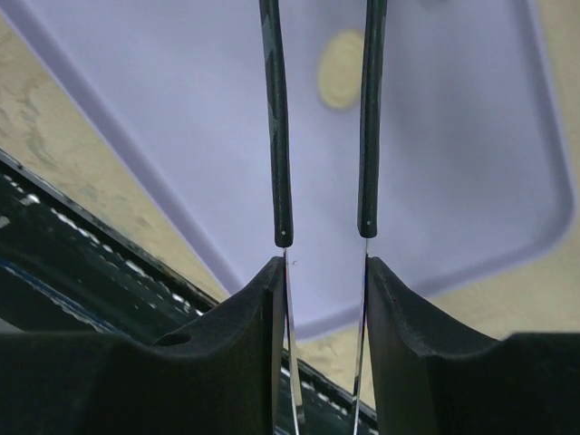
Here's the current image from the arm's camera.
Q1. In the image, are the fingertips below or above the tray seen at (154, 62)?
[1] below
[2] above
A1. [1]

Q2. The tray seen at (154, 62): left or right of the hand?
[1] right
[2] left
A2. [2]

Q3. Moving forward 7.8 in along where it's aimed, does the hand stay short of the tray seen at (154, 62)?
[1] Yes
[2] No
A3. [2]

